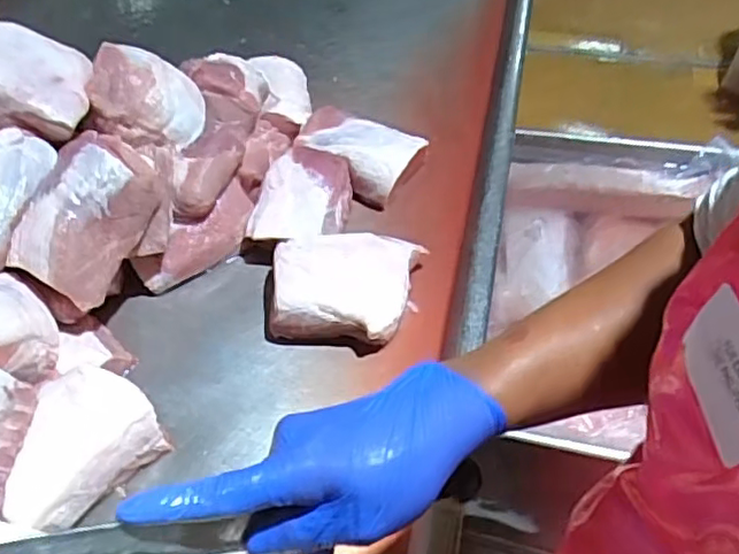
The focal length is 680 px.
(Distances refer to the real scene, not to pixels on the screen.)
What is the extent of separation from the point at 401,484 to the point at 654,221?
1.001 meters

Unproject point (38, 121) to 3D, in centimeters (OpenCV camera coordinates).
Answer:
(-35.6, -16.8, 70.8)

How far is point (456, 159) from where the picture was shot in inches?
39.13

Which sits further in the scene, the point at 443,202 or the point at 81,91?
the point at 443,202

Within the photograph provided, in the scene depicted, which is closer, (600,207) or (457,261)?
(457,261)

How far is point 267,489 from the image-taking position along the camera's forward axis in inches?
13.15

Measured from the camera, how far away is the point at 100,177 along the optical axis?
692 mm

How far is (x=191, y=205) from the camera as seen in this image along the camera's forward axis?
0.804 metres

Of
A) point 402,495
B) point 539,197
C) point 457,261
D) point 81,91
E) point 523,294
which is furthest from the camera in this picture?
point 539,197

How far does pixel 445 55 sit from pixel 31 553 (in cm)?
109.5

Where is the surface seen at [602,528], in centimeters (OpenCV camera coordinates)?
(10.0, 10.9, 30.4)

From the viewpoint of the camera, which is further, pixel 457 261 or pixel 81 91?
pixel 457 261

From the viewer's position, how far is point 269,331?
30.68 inches

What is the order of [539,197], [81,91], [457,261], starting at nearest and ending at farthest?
[81,91] → [457,261] → [539,197]

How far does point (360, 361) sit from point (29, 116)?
1.457 feet

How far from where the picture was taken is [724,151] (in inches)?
46.69

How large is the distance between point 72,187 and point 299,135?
1.198 feet

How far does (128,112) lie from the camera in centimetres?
77.3

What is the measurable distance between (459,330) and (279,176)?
309mm

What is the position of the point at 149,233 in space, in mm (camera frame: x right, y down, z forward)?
(-249, -49, 756)

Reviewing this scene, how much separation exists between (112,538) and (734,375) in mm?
273

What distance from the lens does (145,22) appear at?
4.417 ft

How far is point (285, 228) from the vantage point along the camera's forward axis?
82.0 cm
